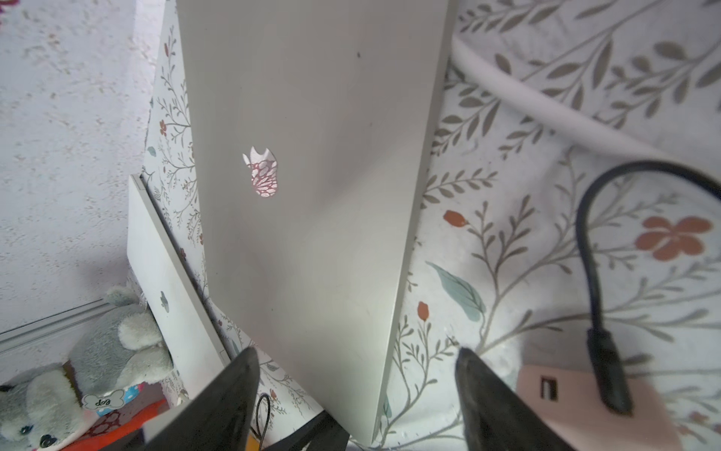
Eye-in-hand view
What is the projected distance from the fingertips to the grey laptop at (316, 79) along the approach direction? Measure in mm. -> 76
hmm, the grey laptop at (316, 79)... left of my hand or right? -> left
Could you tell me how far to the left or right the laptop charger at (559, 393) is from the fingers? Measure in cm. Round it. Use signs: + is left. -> -7
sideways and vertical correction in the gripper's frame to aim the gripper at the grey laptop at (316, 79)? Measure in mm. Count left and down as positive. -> [21, -91]
